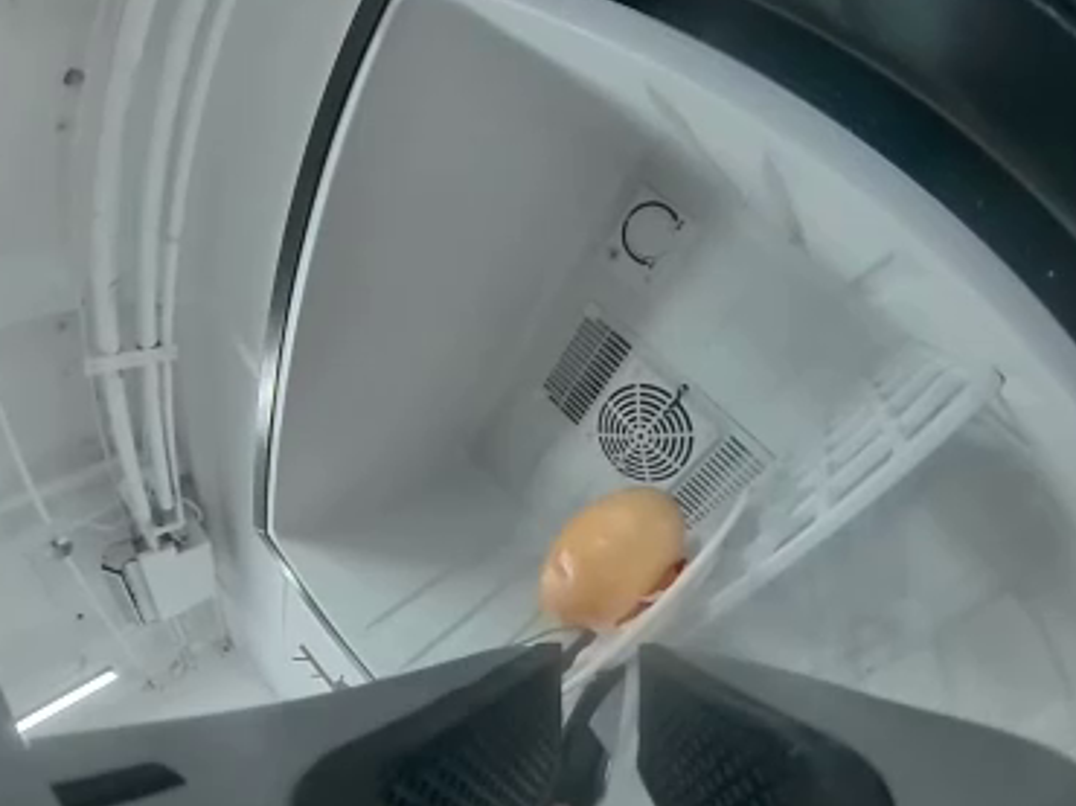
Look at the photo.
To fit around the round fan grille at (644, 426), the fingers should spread 0.082 metres.
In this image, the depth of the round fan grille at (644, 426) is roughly 0.349 metres.
